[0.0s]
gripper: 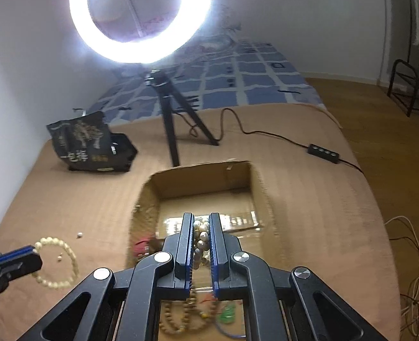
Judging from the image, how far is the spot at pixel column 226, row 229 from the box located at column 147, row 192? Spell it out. Thirteen centimetres.
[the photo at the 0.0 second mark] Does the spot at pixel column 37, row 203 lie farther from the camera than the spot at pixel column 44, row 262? Yep.
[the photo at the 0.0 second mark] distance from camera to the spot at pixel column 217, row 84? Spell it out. Seventy-one centimetres.
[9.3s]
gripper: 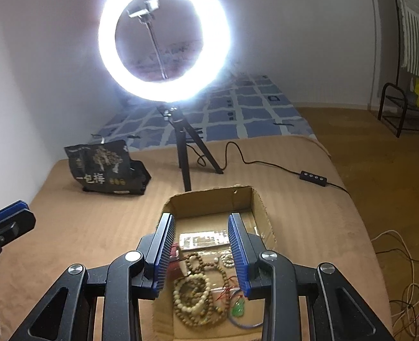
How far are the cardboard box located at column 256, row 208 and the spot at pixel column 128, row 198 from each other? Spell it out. Thirty-one centimetres.
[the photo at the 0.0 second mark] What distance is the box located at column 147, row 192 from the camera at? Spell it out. Twenty-nine centimetres.
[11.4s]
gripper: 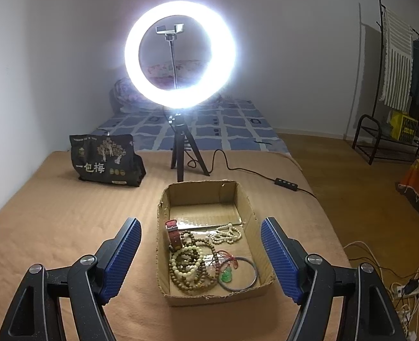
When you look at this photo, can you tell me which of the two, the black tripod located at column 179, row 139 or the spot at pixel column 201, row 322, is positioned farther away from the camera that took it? The black tripod located at column 179, row 139.
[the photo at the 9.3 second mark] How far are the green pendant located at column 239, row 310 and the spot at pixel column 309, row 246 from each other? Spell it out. Seventeen centimetres.
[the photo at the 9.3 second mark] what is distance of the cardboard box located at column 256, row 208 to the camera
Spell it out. Thirty-four centimetres.
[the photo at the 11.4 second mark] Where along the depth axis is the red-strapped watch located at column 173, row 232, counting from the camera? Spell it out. Thirty-two centimetres.
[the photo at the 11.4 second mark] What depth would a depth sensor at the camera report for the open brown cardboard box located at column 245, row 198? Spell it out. Forty centimetres.
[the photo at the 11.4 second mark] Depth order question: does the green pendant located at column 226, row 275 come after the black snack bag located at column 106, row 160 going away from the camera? Nope.
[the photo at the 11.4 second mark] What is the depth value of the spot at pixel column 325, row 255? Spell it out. Thirty-three centimetres.
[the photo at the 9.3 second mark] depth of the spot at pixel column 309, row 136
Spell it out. Fifty-nine centimetres.
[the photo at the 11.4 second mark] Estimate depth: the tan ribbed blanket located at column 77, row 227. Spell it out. Thirty-eight centimetres.
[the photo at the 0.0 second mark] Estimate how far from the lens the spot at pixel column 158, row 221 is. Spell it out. Thirty centimetres.
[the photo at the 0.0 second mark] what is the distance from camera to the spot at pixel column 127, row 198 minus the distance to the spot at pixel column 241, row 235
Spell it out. Nine centimetres.
